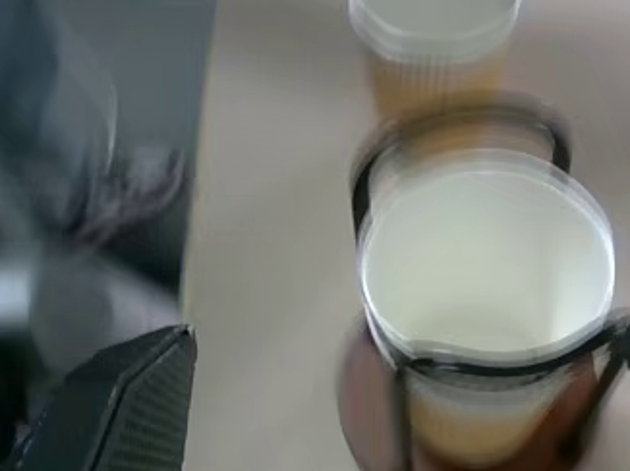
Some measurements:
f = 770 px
Estimate depth: the surface at x=153, y=375. Use inches.
3.3 inches
How far does the surface at x=225, y=193 lie from the point of view of this shot (inches)?
15.1 inches
depth from camera for the surface at x=163, y=344
Use inches.
3.7 inches
Camera distance of the surface at x=395, y=441 (inches)?
11.5 inches
What's the difference between how far the surface at x=227, y=197 is and how far the surface at x=288, y=421 is from the camera (inches)?
2.8 inches
Checking: how far is the surface at x=526, y=286 from my camera right now (inches)?
10.0 inches
Find the real distance, not the image one, between the surface at x=225, y=193 and the surface at x=163, y=344. Use inches.
11.6 inches
How far do you reckon the surface at x=395, y=441 is from the surface at x=526, y=286 (inches)?
3.3 inches
